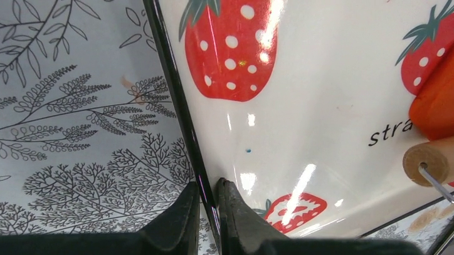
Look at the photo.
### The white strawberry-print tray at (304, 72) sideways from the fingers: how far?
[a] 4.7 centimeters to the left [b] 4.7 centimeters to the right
b

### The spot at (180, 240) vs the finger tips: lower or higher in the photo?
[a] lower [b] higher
a

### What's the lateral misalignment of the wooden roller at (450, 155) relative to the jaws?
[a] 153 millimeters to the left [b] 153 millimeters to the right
b

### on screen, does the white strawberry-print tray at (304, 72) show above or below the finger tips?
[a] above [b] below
a

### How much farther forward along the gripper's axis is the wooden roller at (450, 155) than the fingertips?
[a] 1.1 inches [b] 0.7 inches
a

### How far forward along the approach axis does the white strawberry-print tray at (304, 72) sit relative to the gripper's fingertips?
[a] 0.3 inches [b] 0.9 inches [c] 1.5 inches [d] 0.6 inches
c

